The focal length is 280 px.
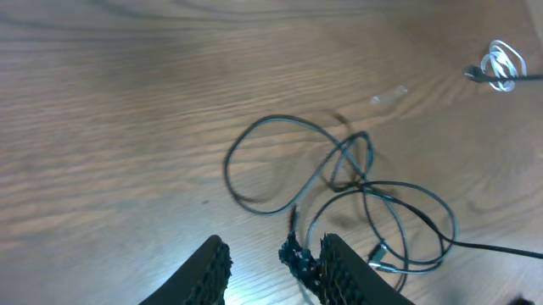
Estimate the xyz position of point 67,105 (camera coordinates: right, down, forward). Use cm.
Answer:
(-22.6, -5.2, 29.8)

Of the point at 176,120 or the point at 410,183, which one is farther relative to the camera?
the point at 410,183

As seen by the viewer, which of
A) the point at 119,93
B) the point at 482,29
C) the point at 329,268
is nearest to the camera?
the point at 329,268

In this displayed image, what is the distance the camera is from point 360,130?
43.0cm

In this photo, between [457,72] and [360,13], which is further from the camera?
[457,72]

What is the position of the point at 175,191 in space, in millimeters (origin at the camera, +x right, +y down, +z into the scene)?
(-117, 45, 326)

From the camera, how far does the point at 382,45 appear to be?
471 mm

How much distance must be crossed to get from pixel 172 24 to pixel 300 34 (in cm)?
18.3

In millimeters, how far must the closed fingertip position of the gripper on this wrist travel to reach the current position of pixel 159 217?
260

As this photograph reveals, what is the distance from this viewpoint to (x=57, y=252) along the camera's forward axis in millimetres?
279

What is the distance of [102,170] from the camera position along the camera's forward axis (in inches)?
11.90

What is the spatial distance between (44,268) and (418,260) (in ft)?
1.621

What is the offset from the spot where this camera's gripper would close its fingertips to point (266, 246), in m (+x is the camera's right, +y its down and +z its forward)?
(-0.008, 0.087, 0.261)

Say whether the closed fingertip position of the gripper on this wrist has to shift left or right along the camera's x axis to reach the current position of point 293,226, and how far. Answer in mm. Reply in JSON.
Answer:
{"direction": "right", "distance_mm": 27}

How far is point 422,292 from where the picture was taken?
0.433m

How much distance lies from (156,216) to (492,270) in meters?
0.577

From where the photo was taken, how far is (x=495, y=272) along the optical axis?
49.4 centimetres

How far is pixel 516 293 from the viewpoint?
506 mm

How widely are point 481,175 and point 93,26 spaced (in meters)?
0.662

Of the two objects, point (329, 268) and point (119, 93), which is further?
point (119, 93)

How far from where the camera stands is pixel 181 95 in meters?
0.343

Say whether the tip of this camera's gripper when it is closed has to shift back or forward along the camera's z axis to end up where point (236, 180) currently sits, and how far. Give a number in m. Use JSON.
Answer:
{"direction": "forward", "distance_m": 0.258}

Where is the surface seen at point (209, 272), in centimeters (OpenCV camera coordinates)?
(-1.7, 3.2, 7.4)

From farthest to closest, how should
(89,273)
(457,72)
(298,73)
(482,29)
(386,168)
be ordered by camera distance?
(482,29) → (457,72) → (386,168) → (298,73) → (89,273)

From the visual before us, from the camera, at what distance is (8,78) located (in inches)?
11.18

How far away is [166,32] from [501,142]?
639mm

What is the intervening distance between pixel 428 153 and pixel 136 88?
18.19 inches
